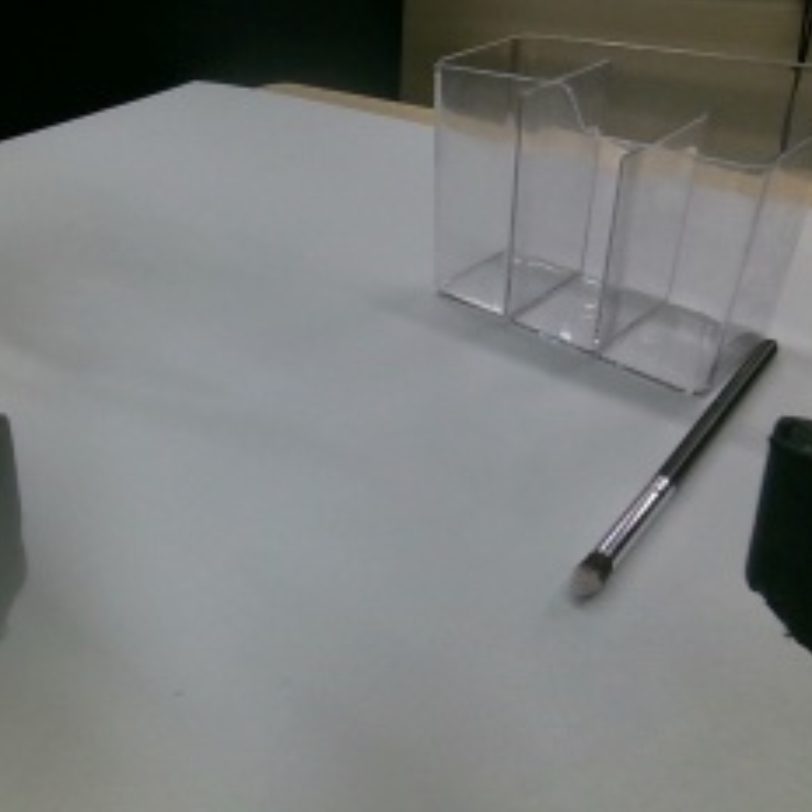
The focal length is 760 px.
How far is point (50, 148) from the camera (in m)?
0.573
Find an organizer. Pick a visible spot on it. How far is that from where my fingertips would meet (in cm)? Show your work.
Where the fingertips would meet: at (373, 434), depth: about 11.2 cm
Organizer: at (631, 155), depth: about 24.5 cm
Forward = object depth - fingertip depth = 24.5 - 11.2 = 13.3 cm
Right of the fingertips: about 9.4 cm
Down from the fingertips: about -8.2 cm
Straight-line distance = sqrt(forward^2 + right^2 + down^2) = sqrt(13.3^2 + 9.4^2 + (-8.2)^2) = 18.2 cm
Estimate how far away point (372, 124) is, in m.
0.556
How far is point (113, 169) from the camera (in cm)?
52.1
